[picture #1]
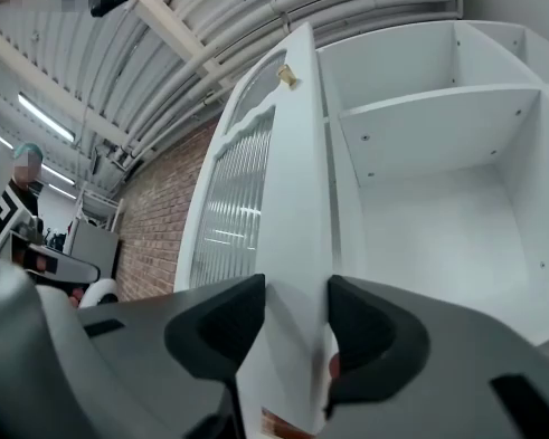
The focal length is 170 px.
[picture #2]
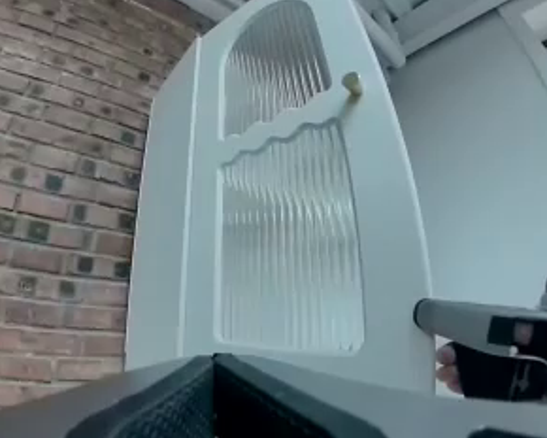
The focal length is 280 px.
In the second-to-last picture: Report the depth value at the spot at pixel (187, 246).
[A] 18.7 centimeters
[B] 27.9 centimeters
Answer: B
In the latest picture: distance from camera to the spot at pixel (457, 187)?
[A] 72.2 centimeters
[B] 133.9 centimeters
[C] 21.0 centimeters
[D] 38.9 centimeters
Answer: B
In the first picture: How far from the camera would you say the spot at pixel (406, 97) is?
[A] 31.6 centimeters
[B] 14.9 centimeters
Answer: B
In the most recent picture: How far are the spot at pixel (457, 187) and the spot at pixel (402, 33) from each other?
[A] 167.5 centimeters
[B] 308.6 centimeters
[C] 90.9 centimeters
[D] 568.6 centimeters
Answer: C
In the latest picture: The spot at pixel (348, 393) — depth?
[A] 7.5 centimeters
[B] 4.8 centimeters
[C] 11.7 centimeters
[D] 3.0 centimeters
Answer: A
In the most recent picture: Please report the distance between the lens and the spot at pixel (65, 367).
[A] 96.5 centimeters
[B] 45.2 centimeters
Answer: B
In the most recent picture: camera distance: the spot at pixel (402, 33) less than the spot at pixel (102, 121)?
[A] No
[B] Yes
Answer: A
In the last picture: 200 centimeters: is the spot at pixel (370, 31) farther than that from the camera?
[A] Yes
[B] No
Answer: B
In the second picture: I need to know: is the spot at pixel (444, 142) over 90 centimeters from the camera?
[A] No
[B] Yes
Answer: B
